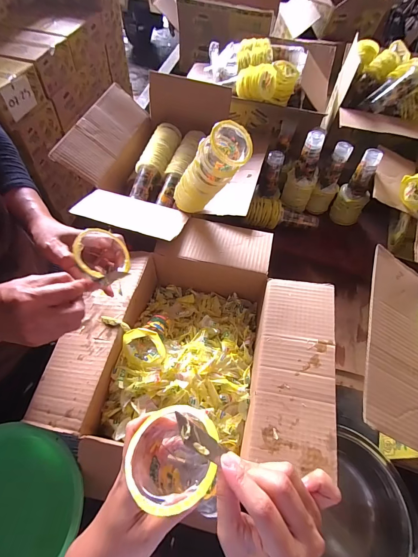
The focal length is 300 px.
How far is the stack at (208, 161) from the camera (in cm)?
55.9
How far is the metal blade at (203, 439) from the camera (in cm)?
20.4
